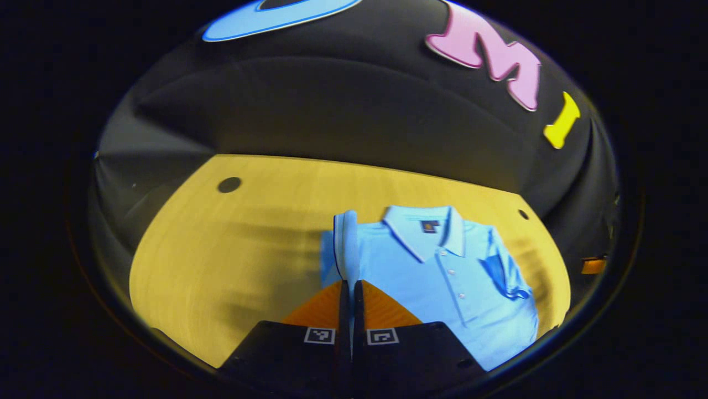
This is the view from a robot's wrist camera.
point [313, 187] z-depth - 31.4cm.
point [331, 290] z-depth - 11.7cm.
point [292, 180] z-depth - 31.6cm.
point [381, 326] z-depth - 7.1cm.
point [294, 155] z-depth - 35.8cm.
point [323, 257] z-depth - 21.2cm.
